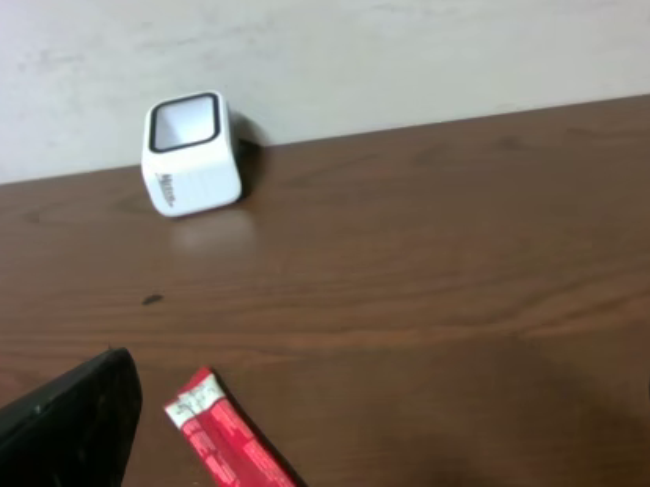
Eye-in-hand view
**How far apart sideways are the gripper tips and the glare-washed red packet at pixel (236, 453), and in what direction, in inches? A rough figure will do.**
3 in left, approximately.

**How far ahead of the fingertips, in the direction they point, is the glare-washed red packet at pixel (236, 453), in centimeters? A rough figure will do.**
About 11 cm, forward only.

